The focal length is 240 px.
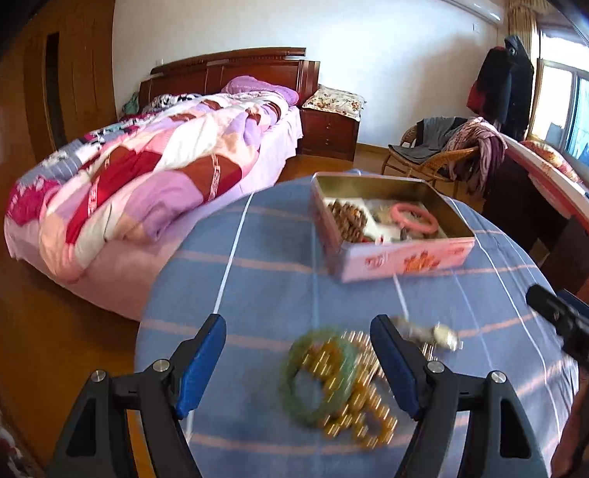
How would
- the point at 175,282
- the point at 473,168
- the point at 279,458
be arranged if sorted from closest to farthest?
the point at 279,458 → the point at 175,282 → the point at 473,168

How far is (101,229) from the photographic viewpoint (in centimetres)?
43.9

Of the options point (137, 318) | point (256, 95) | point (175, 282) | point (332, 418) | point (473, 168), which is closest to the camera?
point (332, 418)

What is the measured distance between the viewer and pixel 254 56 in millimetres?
1781

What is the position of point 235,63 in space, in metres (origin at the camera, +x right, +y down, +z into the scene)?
(-0.569, -1.711, 1.800)

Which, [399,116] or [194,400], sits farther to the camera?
[399,116]

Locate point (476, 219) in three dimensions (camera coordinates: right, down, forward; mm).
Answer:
(331, -41, 341)

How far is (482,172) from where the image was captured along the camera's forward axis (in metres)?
0.839

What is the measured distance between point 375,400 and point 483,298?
20.0 centimetres

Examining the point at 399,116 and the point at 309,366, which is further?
the point at 399,116

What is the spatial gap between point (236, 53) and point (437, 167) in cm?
209.8

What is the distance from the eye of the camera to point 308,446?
0.114 metres

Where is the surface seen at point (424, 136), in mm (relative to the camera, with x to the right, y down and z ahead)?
(834, -677, 1274)

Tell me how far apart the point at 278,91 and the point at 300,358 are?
6.472 feet

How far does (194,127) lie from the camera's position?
74.8 cm

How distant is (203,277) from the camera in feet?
0.726

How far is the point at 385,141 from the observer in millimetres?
2252

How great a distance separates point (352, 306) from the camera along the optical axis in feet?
0.701

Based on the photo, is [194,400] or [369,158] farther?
[369,158]

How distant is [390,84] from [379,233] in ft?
7.667

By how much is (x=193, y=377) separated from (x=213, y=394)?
9.6 centimetres

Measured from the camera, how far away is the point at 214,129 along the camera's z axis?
2.508 feet

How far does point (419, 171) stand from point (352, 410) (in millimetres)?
1198
